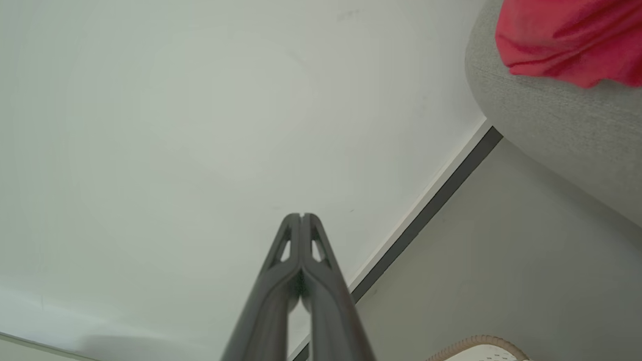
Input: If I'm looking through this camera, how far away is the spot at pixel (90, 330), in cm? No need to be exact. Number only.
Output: 82
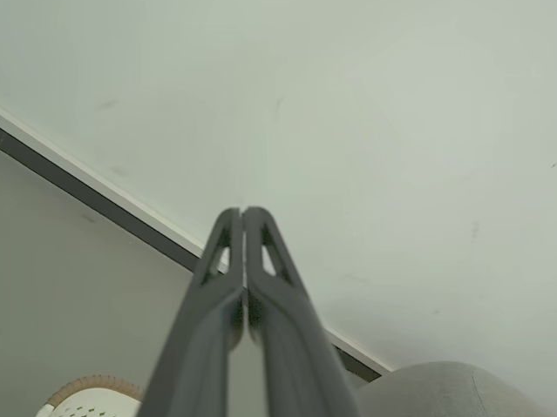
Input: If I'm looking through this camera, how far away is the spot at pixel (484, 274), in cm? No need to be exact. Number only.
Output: 86
